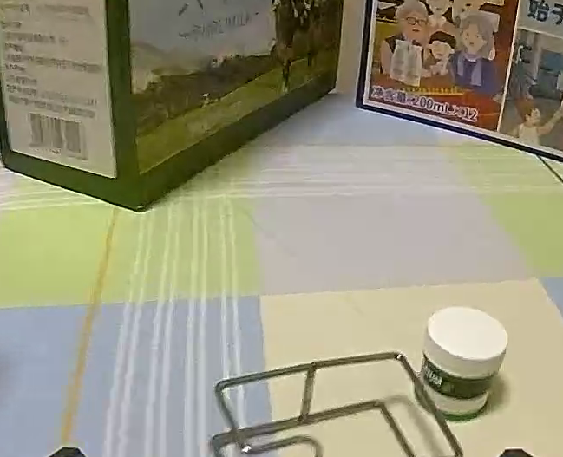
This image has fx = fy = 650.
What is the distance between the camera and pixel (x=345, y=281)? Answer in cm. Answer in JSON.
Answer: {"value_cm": 30.9}
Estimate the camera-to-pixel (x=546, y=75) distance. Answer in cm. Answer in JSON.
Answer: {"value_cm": 43.6}
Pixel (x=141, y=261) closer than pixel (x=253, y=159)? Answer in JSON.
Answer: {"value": true}
